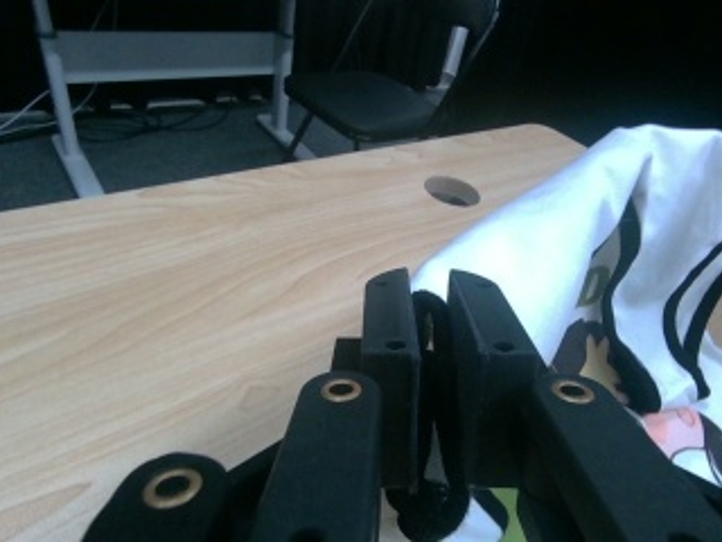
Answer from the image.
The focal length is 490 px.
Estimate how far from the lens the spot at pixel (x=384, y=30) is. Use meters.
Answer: It's roughly 2.25 meters from the lens.
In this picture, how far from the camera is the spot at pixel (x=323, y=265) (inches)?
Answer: Around 12 inches.
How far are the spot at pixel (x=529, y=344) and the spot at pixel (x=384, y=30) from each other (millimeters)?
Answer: The distance is about 2454 millimeters.
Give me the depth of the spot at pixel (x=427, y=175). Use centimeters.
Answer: 44 centimeters, roughly.
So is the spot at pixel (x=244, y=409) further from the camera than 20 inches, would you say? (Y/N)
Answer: N
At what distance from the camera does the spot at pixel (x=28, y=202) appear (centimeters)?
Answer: Close to 141 centimeters.
